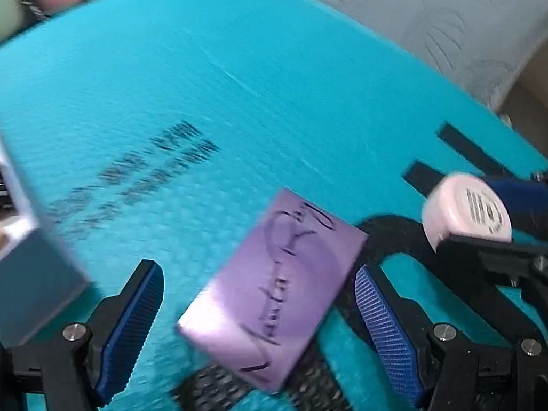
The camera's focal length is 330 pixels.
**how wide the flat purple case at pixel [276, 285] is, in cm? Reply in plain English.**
A gripper closing on the flat purple case at pixel [276, 285] needs an opening of about 5.0 centimetres.

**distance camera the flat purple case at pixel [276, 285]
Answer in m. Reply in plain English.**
The z-distance from the camera to the flat purple case at pixel [276, 285] is 0.137 metres.

